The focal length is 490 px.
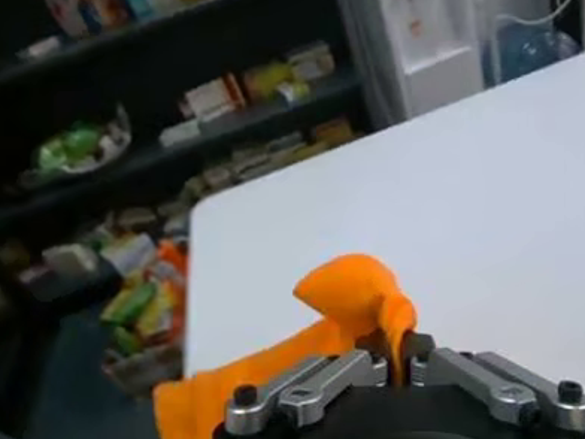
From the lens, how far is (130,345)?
4.847 ft

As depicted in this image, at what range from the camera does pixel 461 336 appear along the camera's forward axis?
1.213 feet

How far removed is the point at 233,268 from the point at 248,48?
1.377m

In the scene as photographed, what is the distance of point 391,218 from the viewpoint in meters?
0.507

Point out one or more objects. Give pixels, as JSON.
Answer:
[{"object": "orange cloth", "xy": [352, 300]}]

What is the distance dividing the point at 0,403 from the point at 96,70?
3.654 ft

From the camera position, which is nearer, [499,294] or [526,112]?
[499,294]

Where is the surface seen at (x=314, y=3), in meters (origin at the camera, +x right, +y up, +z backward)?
(0.078, 0.740, -1.697)

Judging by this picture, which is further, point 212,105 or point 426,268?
point 212,105

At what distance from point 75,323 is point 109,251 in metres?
0.320

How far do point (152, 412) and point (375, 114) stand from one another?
1259 millimetres

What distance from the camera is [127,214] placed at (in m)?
2.040

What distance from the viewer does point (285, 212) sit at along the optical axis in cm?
58.4

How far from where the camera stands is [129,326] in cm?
150.9

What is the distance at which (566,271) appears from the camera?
0.375m

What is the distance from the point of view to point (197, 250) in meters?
0.593

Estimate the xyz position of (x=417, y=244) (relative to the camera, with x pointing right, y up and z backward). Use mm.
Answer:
(121, -24, -465)

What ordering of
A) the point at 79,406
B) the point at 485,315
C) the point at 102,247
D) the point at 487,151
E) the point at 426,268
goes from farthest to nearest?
the point at 102,247
the point at 79,406
the point at 487,151
the point at 426,268
the point at 485,315
